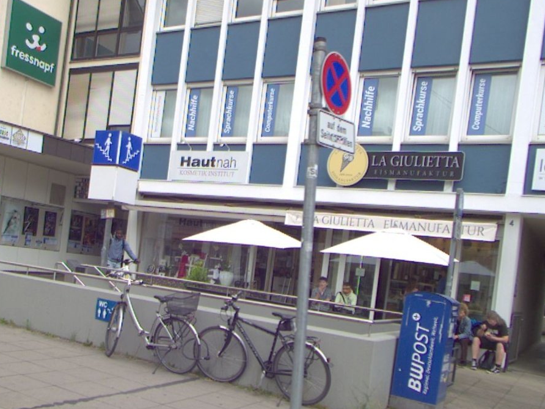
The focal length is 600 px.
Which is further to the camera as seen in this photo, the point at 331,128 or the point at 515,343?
the point at 515,343

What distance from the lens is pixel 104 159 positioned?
12.8 metres

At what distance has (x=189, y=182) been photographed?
54.4 ft

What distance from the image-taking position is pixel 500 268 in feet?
44.3

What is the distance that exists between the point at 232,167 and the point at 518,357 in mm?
8158

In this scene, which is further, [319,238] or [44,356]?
[319,238]

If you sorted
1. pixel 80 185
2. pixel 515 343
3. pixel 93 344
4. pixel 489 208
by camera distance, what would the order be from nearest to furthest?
pixel 93 344 < pixel 489 208 < pixel 515 343 < pixel 80 185

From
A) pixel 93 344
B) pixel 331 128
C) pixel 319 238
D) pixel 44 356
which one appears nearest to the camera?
pixel 331 128

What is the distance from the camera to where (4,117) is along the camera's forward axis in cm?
1725

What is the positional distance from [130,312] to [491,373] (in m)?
7.62

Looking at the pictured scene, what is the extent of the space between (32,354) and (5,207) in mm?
11402

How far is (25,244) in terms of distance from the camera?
58.6 ft

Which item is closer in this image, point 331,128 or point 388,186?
point 331,128

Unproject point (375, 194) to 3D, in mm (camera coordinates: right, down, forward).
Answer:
(2269, -199, 14258)

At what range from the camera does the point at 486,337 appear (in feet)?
41.3

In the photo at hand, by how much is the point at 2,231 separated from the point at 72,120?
164 inches

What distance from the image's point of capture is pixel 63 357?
7.22 metres

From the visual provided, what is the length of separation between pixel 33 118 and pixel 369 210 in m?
10.6

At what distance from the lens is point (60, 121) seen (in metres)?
19.2

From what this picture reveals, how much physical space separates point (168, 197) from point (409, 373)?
1130 cm

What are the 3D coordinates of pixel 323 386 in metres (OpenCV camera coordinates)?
(0.56, 1.97, 6.76)

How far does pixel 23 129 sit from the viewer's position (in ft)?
58.7

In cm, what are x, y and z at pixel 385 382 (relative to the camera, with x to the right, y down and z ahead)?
(127, 195, 692)
